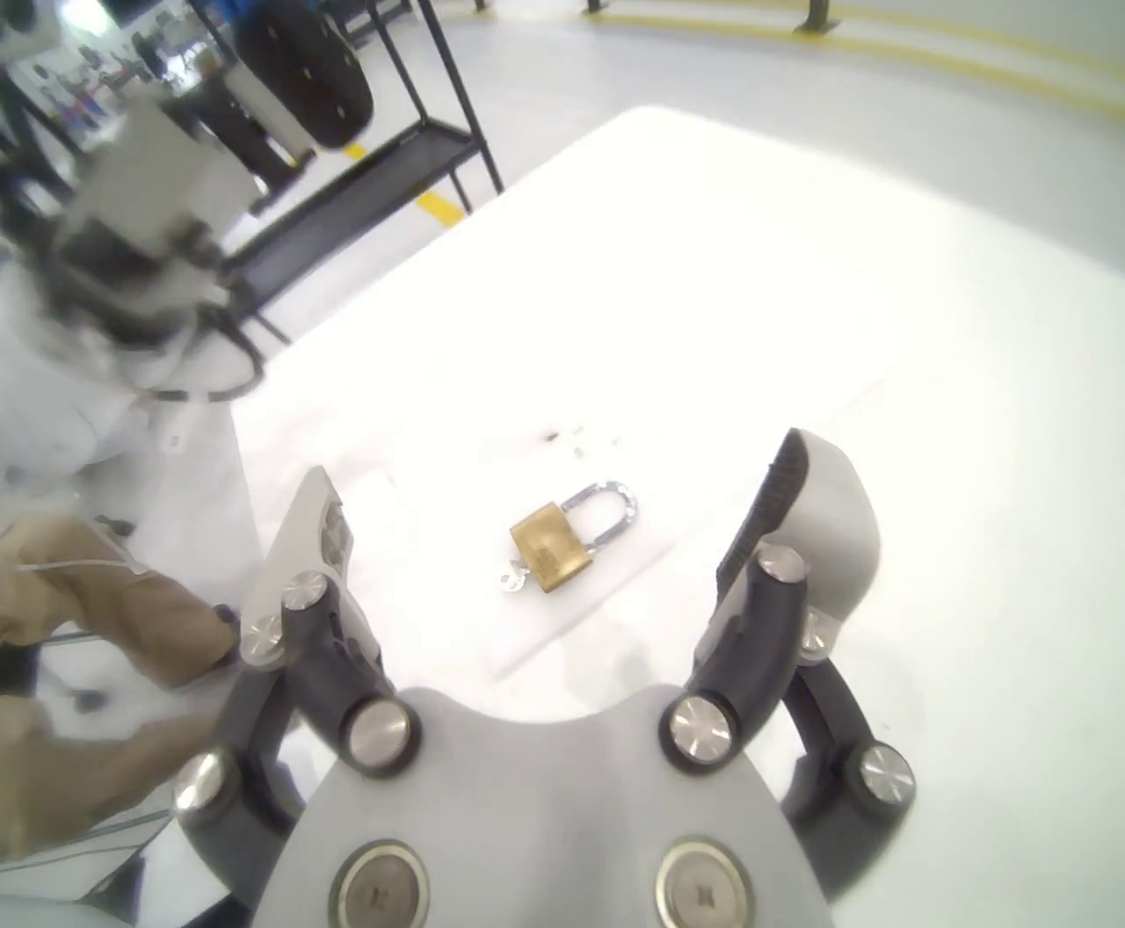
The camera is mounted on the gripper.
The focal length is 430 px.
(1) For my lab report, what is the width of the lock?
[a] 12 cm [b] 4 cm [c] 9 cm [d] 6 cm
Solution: b
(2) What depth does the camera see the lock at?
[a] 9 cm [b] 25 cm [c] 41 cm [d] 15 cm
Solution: b
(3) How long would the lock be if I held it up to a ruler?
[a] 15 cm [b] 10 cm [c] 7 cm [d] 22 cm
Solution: b
